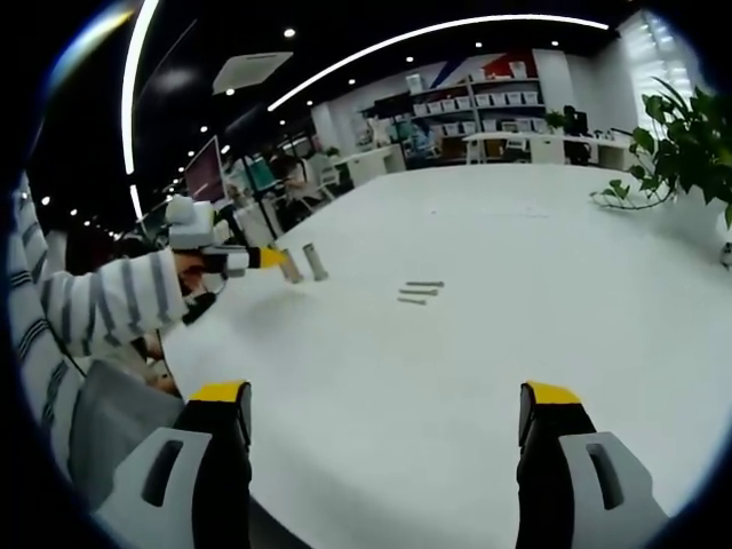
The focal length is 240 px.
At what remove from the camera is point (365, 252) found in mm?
461

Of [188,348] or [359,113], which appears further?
[359,113]

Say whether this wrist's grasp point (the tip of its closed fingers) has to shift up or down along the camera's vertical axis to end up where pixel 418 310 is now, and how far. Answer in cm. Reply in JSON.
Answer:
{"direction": "up", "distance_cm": 2.5}

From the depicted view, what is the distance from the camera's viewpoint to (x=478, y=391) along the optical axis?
0.591ft

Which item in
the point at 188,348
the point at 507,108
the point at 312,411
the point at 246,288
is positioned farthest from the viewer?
the point at 507,108

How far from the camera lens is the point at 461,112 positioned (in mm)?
3853

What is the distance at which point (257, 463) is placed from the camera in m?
0.161

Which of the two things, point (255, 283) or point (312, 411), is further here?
point (255, 283)

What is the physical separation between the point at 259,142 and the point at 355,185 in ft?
6.414

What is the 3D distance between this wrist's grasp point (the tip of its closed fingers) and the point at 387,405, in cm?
8.7

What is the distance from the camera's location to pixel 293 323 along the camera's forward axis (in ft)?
1.103

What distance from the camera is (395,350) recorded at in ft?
0.813

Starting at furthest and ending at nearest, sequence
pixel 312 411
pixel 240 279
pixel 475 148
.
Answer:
1. pixel 475 148
2. pixel 240 279
3. pixel 312 411

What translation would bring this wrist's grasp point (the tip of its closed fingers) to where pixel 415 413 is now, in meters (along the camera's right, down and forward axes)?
(0.028, 0.051, 0.056)

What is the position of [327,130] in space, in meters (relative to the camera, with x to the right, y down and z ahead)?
(-1.257, -3.721, 5.164)

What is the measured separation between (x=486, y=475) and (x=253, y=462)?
0.207 m

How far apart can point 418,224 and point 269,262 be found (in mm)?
315

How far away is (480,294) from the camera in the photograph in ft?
0.913

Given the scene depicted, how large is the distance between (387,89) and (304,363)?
5.936 meters

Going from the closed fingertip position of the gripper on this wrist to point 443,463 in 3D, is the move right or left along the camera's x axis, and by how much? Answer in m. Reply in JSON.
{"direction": "right", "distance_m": 0.044}

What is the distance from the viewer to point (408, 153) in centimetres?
369.7

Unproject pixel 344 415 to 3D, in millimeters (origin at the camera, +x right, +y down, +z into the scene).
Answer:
(-30, 124, 196)

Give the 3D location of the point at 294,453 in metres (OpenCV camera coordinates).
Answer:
(-0.076, 0.158, 0.169)

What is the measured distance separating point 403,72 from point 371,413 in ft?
19.636

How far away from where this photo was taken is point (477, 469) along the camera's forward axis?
0.409ft

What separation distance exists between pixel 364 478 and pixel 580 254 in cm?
39.5

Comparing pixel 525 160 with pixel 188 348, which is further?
pixel 525 160
